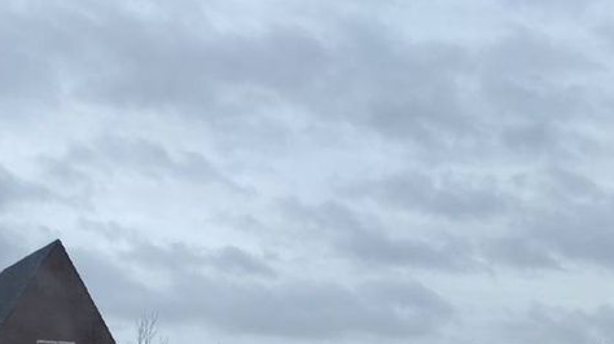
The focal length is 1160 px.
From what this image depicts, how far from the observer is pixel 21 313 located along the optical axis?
4177 cm

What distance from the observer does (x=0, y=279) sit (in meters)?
47.5

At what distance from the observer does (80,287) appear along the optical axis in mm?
43395

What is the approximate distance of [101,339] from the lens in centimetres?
4278
